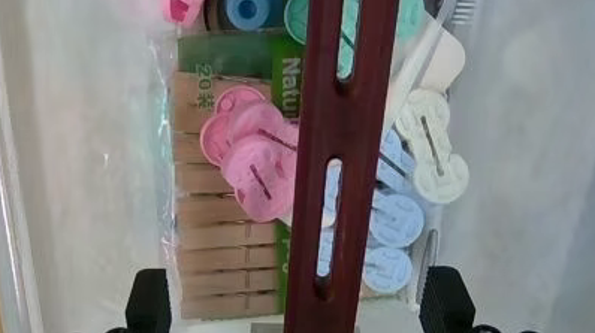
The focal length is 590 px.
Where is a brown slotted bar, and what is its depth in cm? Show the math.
Pixel: (343, 112)
Edges: (301, 133), (378, 141)
Apparent size = √((378 − 301)² + (141 − 133)²) = 77 px
Real size ≈ 1.8 cm
Depth = focal length × real size ÷ apparent size = 590 × 1.8 ÷ 77 = 13.8 cm
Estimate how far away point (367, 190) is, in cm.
13.8
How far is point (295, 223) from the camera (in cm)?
14.4
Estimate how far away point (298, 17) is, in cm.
26.0
